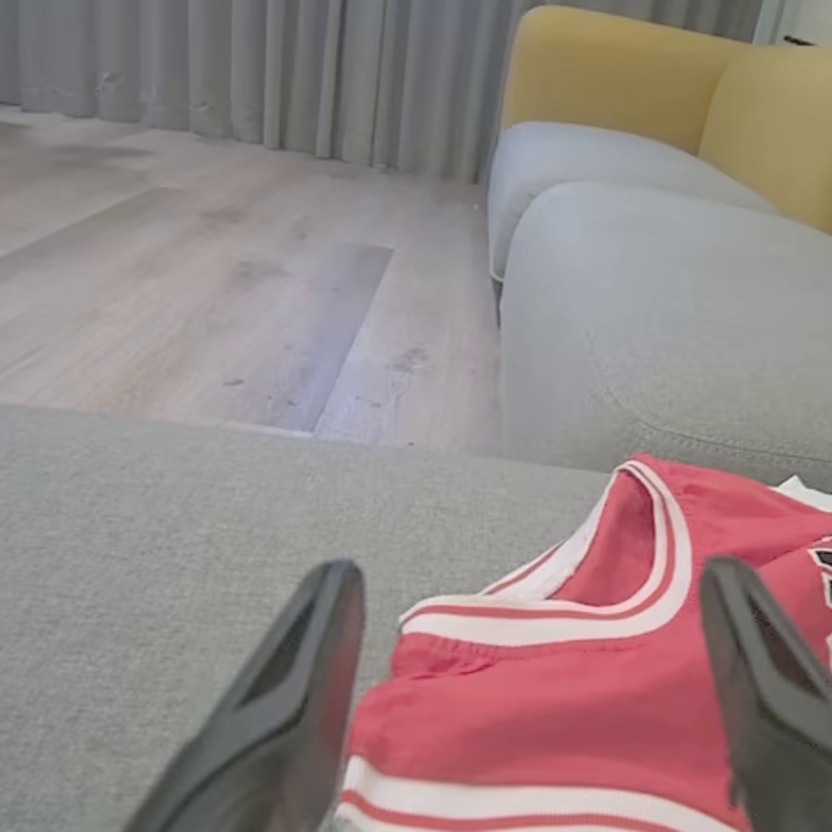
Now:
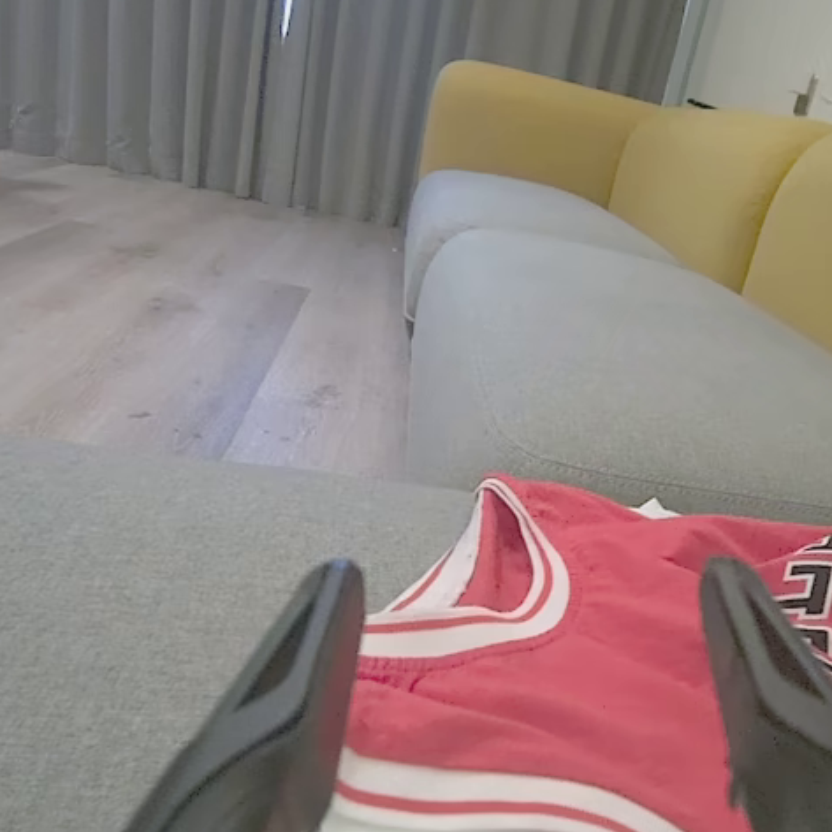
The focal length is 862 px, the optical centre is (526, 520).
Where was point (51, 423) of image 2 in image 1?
[149, 392]
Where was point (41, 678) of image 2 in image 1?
[185, 704]
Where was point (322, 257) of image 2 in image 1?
[404, 216]
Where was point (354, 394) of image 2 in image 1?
[443, 358]
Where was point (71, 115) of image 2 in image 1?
[154, 80]
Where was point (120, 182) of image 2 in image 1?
[203, 146]
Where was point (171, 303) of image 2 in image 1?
[258, 267]
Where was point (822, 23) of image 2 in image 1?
out of view
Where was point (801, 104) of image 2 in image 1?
out of view
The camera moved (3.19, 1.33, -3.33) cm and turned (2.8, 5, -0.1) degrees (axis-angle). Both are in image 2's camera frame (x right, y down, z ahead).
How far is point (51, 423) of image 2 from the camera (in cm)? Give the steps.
Same point in image 1: (149, 392)
Lens distortion: small
Without the rotation = (149, 392) rotated by (-2.8, -5, 0.1) degrees = (59, 429)
Shift in x = 59 - 51 = 8 px, too small to triangulate
Estimated depth ≈ 124.5 cm
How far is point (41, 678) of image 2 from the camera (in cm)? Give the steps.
Same point in image 1: (185, 704)
Lens distortion: small
Without the rotation = (185, 704) rotated by (-2.8, -5, 0.1) degrees = (89, 756)
Shift in y = 756 - 678 = 78 px
Pixels from centre = 756 - 520 = 236 px
Depth = (focal length · move down - pixels from centre · move ahead) / shift = (862 · 1.33 - 236 · (-3.33)) / 78 = (1146.46 - (-785.88)) / 78 = 1932.34 / 78 = 24.8 cm
